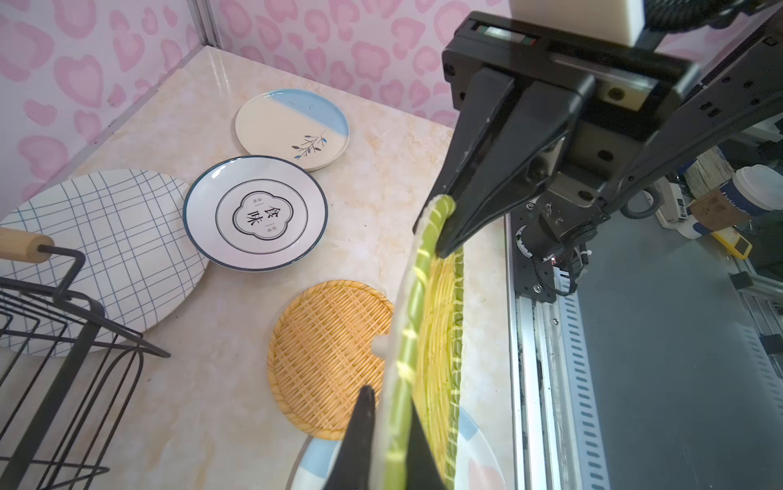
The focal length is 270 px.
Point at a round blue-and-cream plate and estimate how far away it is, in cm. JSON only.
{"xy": [292, 127], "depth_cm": 53.2}
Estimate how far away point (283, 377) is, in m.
0.324
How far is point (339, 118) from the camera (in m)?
0.566
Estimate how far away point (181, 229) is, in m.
0.398
